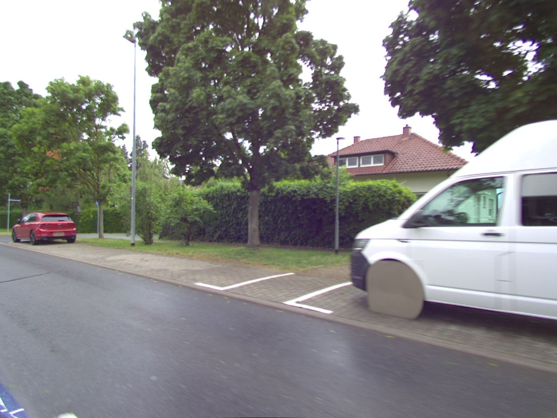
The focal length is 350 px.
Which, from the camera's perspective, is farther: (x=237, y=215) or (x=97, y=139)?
(x=97, y=139)

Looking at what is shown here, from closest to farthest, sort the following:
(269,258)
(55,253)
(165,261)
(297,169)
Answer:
(297,169)
(165,261)
(269,258)
(55,253)

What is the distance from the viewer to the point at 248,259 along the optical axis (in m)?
10.4

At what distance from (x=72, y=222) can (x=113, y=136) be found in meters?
7.36

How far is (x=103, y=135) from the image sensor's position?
2010 centimetres

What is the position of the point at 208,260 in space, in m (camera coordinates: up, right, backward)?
(-1.51, -2.14, -10.49)

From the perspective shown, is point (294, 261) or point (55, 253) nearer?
point (294, 261)

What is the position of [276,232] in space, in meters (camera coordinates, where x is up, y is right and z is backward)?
(-1.08, -0.09, -16.56)

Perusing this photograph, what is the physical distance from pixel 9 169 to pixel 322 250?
31731 mm

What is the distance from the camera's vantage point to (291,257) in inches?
433

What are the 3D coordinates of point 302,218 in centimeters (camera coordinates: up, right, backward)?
(-42, 108, -1547)

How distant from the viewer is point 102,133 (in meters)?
19.6

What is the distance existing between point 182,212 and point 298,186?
17.1 ft

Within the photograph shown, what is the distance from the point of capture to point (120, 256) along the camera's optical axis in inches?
429

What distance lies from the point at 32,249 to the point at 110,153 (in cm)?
654

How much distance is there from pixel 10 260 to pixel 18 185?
2028 cm

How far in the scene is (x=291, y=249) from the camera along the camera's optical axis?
14849 millimetres

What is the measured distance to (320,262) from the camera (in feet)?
32.5

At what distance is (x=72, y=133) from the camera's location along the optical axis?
18.8m

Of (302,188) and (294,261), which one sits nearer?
(294,261)

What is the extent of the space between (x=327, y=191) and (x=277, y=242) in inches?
153

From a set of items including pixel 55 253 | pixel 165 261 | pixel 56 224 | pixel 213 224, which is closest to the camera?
pixel 165 261

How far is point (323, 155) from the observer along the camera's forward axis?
1174 cm
